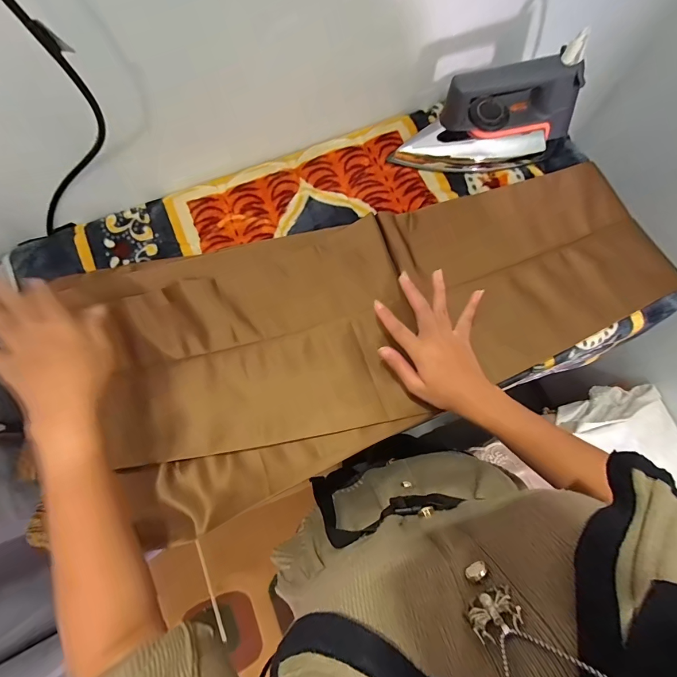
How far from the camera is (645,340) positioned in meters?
0.600

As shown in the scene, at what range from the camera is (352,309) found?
0.425 m

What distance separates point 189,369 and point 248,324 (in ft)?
0.277

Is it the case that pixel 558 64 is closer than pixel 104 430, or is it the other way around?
pixel 104 430

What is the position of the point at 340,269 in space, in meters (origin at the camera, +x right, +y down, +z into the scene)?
(0.002, -0.086, 0.443)

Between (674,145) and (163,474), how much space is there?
0.670m

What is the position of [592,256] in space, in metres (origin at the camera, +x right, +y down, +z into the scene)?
(0.314, -0.101, 0.436)

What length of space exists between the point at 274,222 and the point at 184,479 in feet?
1.086

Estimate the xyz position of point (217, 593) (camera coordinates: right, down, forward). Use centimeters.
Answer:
(-41.8, 88.2, 119.3)

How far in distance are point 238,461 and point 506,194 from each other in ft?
1.569

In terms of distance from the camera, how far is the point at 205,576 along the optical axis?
1190 millimetres

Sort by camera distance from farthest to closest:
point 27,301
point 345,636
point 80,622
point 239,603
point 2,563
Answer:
point 239,603, point 2,563, point 27,301, point 80,622, point 345,636

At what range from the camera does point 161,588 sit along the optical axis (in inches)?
43.10

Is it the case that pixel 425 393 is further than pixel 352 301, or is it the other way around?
pixel 352 301

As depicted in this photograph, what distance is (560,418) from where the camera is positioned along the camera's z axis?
0.825 meters

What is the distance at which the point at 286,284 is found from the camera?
17.33 inches

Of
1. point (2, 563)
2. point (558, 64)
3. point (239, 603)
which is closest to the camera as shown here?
point (558, 64)

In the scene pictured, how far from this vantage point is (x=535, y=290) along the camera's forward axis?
1.414 ft

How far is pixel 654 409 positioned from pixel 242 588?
1.359 m

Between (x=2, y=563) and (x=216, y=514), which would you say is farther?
(x=2, y=563)

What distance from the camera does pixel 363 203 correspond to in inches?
18.72

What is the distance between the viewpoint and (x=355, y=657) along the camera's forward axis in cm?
16.4

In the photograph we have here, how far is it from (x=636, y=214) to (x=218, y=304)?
57.2 cm
